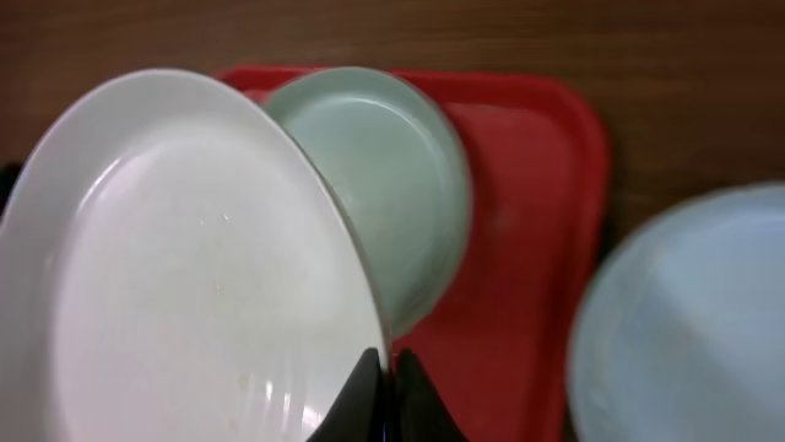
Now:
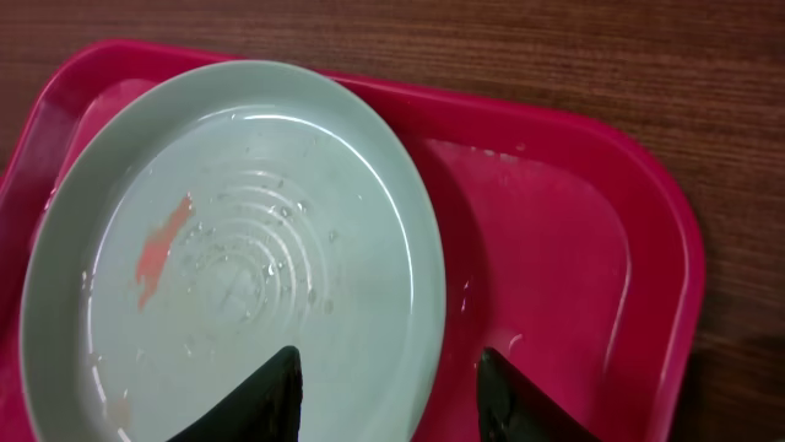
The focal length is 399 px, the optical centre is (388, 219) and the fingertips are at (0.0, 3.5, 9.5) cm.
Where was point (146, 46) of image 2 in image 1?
[259, 66]
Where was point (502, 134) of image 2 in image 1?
[492, 93]
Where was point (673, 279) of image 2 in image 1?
[592, 163]
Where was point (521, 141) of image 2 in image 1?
[504, 96]
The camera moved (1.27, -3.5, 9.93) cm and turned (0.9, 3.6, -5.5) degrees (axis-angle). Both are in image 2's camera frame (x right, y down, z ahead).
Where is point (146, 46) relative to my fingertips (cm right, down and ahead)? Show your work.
In image 1: (259, 66)
Lens distortion: small
With the camera's turn undone = (259, 66) rotated by (-0.9, -3.6, 5.5) degrees = (247, 57)
Parallax in x = 247 - 146 = 101 px
Pixels from centre = 247 - 388 = -141 px
Depth = (focal length * move right - pixels from centre * move ahead) / parallax = (399 * 1.27 - (-141) * 9.93) / 101 = (506.73 - (-1400.13)) / 101 = 1906.86 / 101 = 18.9 cm
Right of the camera: about -11.6 cm
Down from the camera: about -8.3 cm
Offset = (right, down, depth) - fingertips = (-11.6, -8.3, 18.9) - (0.0, 3.5, 9.5) = (-11.6, -11.8, 9.4) cm
Between the fingers? no
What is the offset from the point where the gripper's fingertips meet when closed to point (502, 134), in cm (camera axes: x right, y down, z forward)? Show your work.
In image 1: (492, 93)
Lens distortion: small
With the camera's turn undone = (492, 93) rotated by (-0.9, -3.6, 5.5) degrees = (476, 111)
Parallax in x = 476 - 502 = -26 px
Pixels from centre = 476 - 388 = 88 px
Depth = (focal length * move right - pixels from centre * move ahead) / parallax = (399 * 1.27 - 88 * 9.93) / (-26) = (506.73 - 873.84) / (-26) = -367.11 / (-26) = 14.1 cm
Right of the camera = (x - centre x) * depth / focal length = (502 - 388) * 14.1 / 399 = 4.0 cm
Down from the camera = (y - centre y) * depth / focal length = (134 - 219) * 14.1 / 399 = -3.0 cm
Offset = (right, down, depth) - fingertips = (4.0, -3.0, 14.1) - (0.0, 3.5, 9.5) = (4.0, -6.5, 4.6) cm
Between the fingers? no
